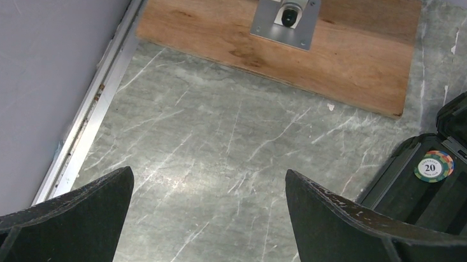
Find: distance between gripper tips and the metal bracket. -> Approx. 13.4 inches
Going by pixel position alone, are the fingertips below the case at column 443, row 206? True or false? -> False
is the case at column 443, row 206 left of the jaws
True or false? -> False
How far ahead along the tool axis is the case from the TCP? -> Approx. 3.6 inches
